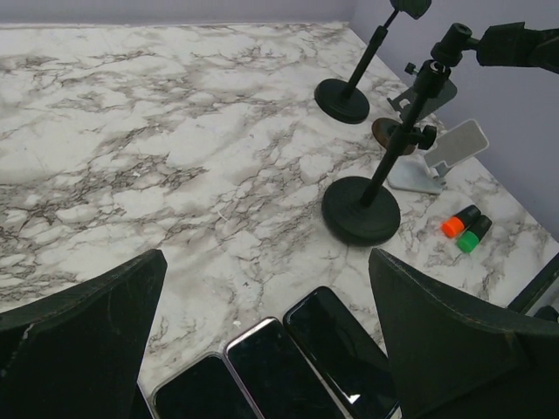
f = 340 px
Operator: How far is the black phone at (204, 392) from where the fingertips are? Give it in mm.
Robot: 230mm
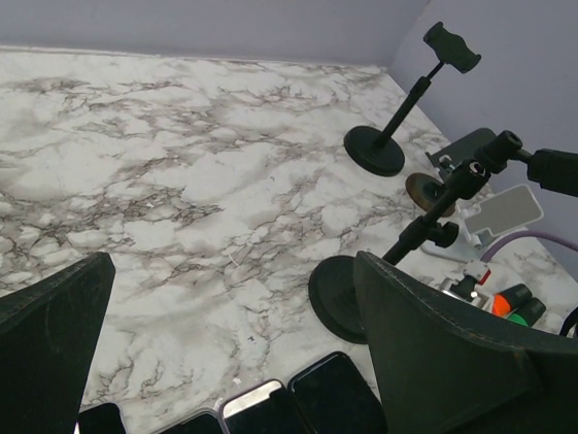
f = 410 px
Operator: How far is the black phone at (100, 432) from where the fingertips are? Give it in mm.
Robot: 256mm
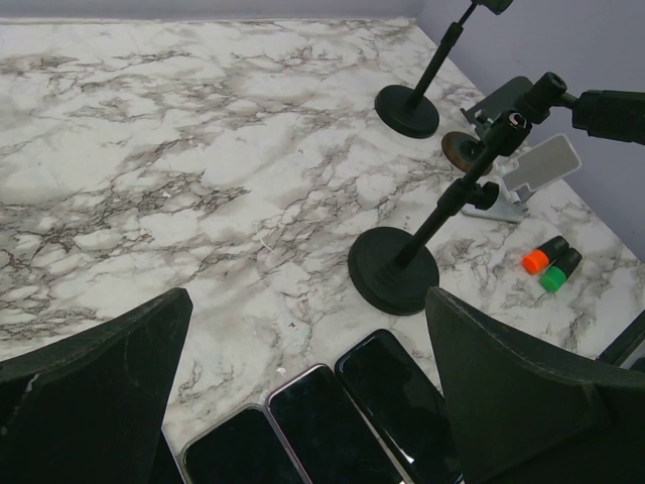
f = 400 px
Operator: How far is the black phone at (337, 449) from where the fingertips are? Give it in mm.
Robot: 243mm
